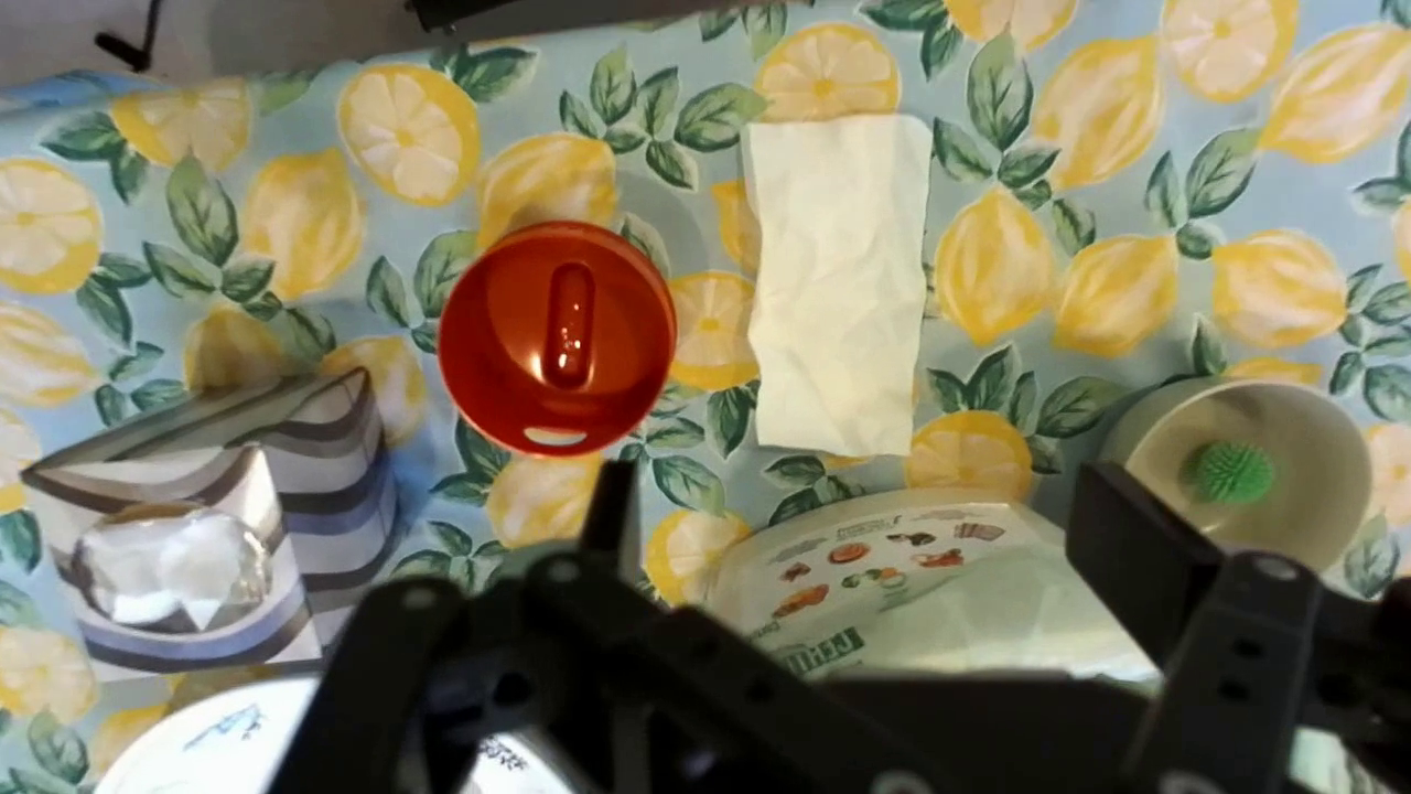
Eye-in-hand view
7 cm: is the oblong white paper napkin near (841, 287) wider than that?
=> yes
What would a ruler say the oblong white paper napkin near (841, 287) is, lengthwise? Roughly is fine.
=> 19 cm
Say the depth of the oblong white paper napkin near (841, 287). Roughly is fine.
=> 45 cm
